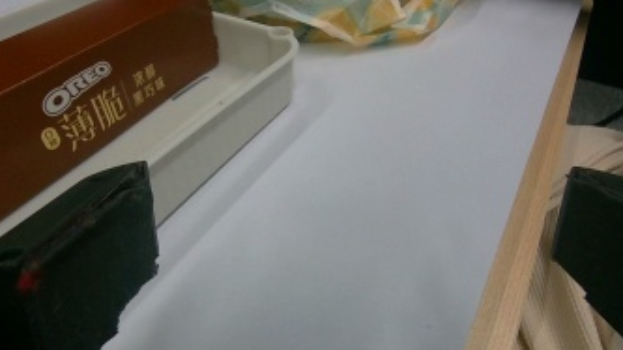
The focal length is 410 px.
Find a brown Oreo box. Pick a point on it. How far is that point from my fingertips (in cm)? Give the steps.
Where the fingertips would meet: pixel (350, 191), depth ≈ 11.4 cm
Brown Oreo box: pixel (28, 103), depth ≈ 19.1 cm
Ahead = object depth - fingertip depth = 19.1 - 11.4 = 7.7 cm
Right of the fingertips ≈ -14.6 cm
Down from the fingertips ≈ -3.6 cm
Distance = √(ahead² + right² + down²) = √(7.7² + (-14.6)² + (-3.6)²) = 16.9 cm
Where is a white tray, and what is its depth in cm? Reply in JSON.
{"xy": [191, 135], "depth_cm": 19.3}
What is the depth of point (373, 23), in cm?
32.1
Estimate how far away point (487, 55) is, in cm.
31.7
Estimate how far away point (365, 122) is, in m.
0.255
